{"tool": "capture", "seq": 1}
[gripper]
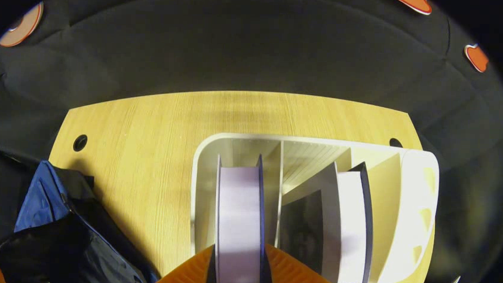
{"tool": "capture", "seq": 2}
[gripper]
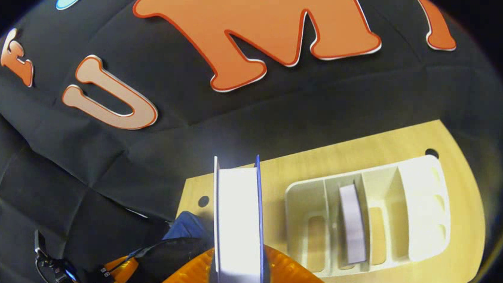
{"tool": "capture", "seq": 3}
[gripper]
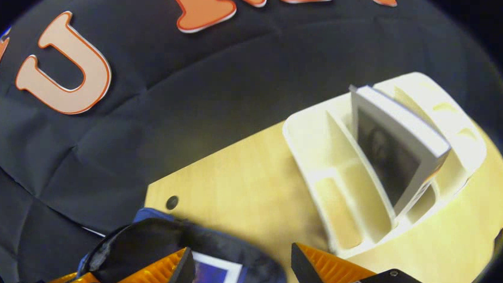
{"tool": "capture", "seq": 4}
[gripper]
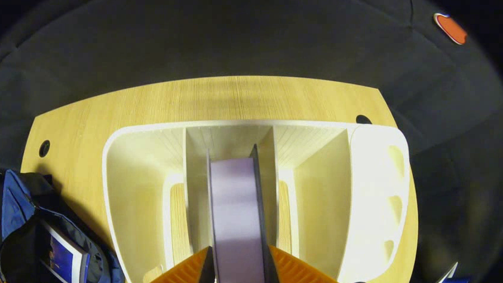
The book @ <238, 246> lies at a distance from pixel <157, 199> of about 214 mm.
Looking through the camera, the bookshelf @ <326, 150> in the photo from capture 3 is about 363 mm away.
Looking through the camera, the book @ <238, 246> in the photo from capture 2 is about 103 mm away.
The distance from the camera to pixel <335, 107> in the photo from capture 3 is 306 mm.
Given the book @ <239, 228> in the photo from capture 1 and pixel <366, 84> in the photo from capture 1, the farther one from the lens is pixel <366, 84> in the photo from capture 1.
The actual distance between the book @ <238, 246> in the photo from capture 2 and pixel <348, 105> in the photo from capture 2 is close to 437 mm.
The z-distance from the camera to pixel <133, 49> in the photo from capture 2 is 274 mm.
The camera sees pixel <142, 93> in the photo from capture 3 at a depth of 380 mm.
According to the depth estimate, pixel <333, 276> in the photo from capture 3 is 74 mm from the camera.
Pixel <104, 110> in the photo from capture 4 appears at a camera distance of 342 mm.
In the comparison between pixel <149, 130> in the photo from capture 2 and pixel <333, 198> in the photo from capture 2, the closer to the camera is pixel <333, 198> in the photo from capture 2.
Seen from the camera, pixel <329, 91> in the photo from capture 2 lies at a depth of 382 mm.
